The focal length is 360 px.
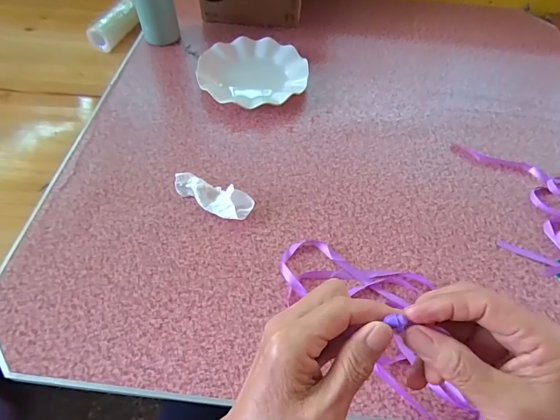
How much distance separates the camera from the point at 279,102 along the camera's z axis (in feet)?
1.843

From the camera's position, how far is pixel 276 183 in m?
0.498

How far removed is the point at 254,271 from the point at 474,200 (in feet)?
1.025

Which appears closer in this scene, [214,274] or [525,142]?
[214,274]

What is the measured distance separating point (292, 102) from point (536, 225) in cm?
38.7

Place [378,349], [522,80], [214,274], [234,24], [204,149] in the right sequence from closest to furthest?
1. [378,349]
2. [214,274]
3. [204,149]
4. [522,80]
5. [234,24]

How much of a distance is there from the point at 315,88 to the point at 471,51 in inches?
13.04

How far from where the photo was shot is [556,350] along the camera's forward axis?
0.200 metres

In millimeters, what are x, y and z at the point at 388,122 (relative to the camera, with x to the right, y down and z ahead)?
(171, -137, 572)

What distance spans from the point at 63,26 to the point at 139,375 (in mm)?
705

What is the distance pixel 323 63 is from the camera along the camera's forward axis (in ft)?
2.146

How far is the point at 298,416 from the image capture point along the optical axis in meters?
0.207

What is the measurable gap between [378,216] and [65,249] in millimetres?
384

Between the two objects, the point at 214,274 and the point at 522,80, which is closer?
the point at 214,274

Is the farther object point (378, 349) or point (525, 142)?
point (525, 142)

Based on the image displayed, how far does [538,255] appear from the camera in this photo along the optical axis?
0.443 metres

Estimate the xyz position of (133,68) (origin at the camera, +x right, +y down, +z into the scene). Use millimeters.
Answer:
(-253, -244, 627)

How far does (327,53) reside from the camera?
2.198 ft

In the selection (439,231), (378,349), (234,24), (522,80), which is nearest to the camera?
(378,349)

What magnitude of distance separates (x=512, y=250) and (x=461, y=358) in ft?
0.999

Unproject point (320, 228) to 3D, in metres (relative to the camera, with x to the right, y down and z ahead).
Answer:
(0.051, 0.024, 0.458)

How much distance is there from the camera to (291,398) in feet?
0.691

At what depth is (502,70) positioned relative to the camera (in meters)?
0.663
